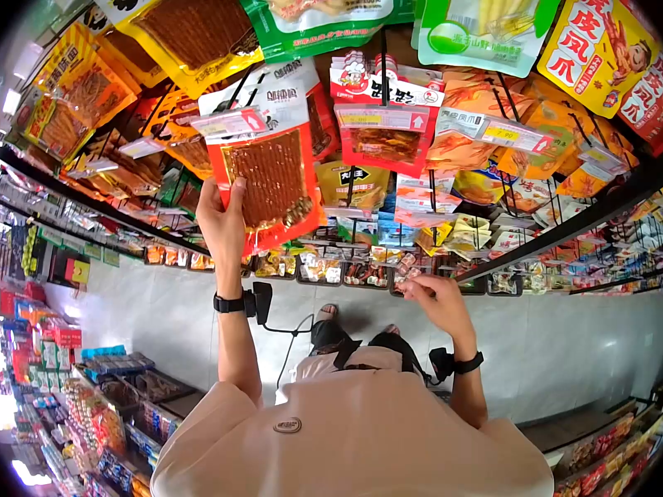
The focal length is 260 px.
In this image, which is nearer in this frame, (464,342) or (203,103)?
(203,103)

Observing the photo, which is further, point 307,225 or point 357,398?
point 307,225

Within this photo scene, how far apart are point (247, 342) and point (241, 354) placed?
23mm

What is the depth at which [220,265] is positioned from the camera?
0.357 meters

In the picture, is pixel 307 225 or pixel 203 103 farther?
pixel 307 225

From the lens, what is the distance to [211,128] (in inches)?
10.88

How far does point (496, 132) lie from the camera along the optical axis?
8.93 inches

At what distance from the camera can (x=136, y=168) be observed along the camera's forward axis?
535 mm

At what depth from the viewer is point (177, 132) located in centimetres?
39.8

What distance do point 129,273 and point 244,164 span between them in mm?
2296

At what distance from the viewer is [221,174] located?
0.357 m

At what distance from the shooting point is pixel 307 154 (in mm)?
424

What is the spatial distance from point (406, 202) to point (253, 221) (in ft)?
1.282

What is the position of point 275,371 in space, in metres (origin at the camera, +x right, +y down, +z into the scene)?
(-0.383, 0.833, 1.556)

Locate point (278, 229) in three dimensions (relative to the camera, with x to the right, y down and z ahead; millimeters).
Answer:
(-94, -35, 449)

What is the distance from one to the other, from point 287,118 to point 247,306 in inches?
12.14

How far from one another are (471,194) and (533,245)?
1.159 feet

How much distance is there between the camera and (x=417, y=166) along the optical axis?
464 mm

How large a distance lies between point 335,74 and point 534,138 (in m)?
0.289

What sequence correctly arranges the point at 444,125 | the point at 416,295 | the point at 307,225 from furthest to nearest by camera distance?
the point at 307,225, the point at 416,295, the point at 444,125

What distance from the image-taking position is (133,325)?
1.802 meters

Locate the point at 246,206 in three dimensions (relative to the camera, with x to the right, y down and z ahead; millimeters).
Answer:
(-139, -69, 398)

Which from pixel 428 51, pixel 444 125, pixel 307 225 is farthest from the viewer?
pixel 307 225
